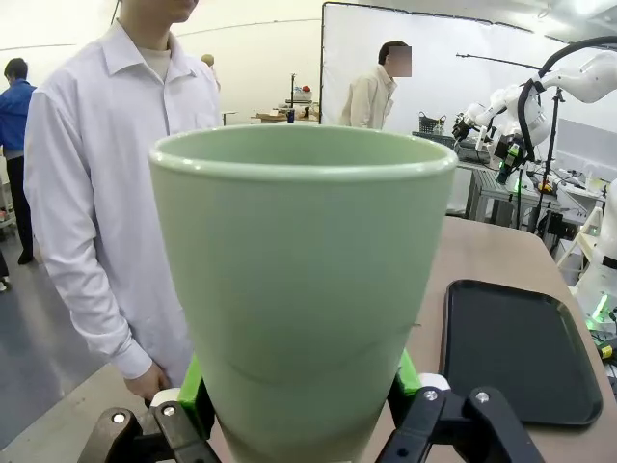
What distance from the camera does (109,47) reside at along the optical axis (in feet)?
1.570

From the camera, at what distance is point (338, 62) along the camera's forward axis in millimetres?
3208

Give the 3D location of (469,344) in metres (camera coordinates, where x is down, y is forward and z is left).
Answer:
(0.169, 0.499, -0.267)

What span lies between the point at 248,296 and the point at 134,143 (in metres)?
0.578

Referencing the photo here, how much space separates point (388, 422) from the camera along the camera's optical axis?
1.235ft

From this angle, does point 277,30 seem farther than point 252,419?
Yes

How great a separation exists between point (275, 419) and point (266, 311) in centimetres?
4.1

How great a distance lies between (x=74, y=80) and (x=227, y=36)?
3926mm

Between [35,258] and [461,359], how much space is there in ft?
11.393

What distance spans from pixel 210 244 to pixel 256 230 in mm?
11

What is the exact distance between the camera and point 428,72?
2963 mm

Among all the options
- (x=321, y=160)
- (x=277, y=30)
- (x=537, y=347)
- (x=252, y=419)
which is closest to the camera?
(x=252, y=419)

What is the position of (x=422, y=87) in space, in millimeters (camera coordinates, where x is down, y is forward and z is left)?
(-1465, 3030, -1166)

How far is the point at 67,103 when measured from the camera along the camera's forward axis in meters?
0.449

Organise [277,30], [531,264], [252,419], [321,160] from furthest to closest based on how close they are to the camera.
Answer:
[277,30], [531,264], [321,160], [252,419]

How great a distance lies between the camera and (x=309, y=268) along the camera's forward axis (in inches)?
2.53

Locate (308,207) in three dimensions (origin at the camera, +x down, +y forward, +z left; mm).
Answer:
(-5, 60, -1)

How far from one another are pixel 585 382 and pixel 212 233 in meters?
0.599

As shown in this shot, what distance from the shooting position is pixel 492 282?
0.687 meters

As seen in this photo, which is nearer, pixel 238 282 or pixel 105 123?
pixel 238 282

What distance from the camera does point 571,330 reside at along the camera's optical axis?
494mm

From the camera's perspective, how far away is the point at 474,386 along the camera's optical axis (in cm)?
41.5

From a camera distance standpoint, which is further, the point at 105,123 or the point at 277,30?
the point at 277,30
